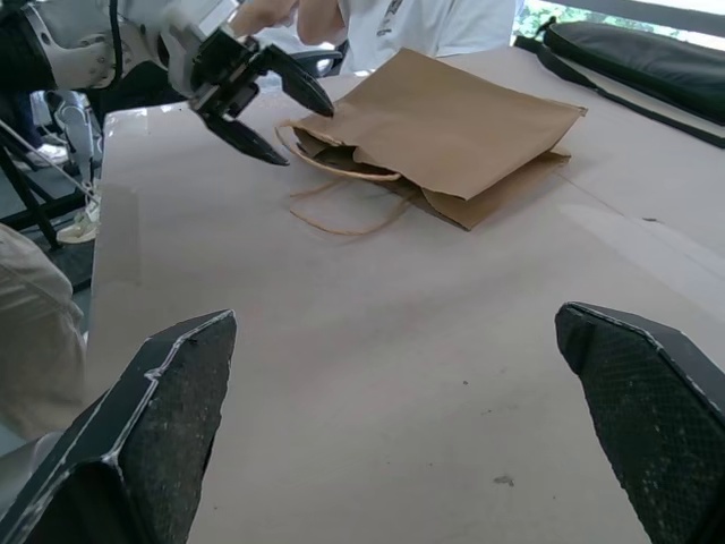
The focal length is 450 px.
(1) Please identify which of the spot at pixel (x=528, y=236) and the spot at pixel (x=523, y=121) is nearest the camera.
Solution: the spot at pixel (x=528, y=236)
(2) From where the camera stands, is the spot at pixel (x=475, y=457) or the spot at pixel (x=282, y=141) closer?
Solution: the spot at pixel (x=475, y=457)
(3) Say the depth of the spot at pixel (x=169, y=482). Report lengths in inches.
Solution: approx. 2.6 inches
(4) Please compute the straight-line distance between the spot at pixel (x=530, y=35) and the spot at pixel (x=475, y=457). Report lengths in inches.
Solution: approx. 29.1 inches
